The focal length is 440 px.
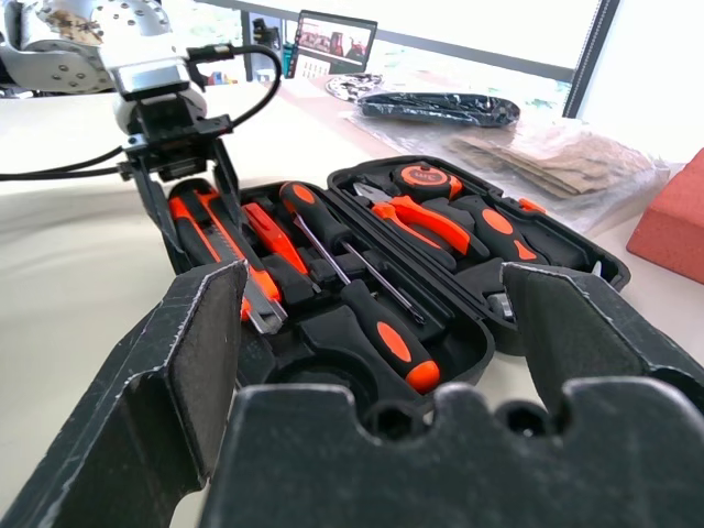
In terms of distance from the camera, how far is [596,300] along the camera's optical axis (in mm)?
69

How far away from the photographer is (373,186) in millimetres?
405

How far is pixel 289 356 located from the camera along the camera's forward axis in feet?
0.76

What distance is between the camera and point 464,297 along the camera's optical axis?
27.3 cm

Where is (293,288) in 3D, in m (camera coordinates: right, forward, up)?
(-0.035, 0.277, -0.019)

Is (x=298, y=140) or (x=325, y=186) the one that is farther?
(x=298, y=140)

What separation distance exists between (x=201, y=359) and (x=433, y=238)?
287mm

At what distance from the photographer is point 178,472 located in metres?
0.07

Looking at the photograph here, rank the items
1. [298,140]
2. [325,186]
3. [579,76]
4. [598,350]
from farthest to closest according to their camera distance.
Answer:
1. [579,76]
2. [298,140]
3. [325,186]
4. [598,350]

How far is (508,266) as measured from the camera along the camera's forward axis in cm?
10.1

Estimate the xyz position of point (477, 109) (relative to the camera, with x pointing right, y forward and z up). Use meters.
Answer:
(0.179, 0.592, 0.205)

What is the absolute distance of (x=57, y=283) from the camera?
12.17 inches

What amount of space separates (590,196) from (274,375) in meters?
0.39

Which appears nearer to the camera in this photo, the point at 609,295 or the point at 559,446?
the point at 559,446

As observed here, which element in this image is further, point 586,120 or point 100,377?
point 586,120

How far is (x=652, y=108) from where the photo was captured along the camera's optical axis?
2.617 feet

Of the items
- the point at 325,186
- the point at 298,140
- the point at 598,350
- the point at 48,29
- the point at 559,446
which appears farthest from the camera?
the point at 298,140

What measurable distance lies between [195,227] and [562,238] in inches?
11.43

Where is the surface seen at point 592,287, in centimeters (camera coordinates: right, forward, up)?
(4.1, 7.2, -0.5)

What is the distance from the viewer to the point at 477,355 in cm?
24.4

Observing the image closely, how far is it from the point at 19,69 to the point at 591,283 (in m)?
0.37

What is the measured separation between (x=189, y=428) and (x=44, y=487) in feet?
0.06

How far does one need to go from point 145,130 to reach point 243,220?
90 mm
